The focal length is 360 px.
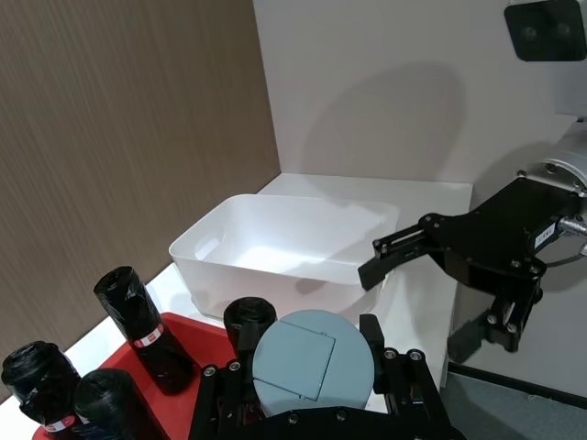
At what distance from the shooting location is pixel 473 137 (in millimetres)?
749

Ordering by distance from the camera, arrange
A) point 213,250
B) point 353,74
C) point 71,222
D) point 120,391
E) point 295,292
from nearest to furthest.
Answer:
point 120,391 < point 295,292 < point 71,222 < point 213,250 < point 353,74

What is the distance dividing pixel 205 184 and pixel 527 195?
0.606 metres

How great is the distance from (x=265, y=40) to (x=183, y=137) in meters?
0.329

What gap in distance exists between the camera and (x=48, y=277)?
1.598ft

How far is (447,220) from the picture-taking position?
0.259 metres

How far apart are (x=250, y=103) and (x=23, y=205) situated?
52.3cm

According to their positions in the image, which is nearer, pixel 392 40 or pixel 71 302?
pixel 71 302

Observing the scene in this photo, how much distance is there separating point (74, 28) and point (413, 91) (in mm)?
605

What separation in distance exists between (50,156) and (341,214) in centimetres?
42.1

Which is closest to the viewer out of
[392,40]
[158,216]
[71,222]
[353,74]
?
[71,222]

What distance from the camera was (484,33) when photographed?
649 millimetres

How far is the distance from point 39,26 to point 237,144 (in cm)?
42.5

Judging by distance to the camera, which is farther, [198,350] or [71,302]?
[71,302]

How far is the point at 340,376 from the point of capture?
0.143 metres

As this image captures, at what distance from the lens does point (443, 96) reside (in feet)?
2.399

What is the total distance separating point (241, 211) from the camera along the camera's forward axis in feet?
2.121

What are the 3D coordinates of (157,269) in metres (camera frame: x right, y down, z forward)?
(-0.252, 0.099, 0.660)

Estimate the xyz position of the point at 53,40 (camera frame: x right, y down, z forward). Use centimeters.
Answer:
(-31.0, -22.6, 46.0)

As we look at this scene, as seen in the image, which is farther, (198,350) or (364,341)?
(198,350)

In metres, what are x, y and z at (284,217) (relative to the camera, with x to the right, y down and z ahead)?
(-0.018, 0.003, 0.627)

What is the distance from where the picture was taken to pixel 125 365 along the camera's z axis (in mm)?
401

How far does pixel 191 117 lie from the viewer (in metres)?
0.687
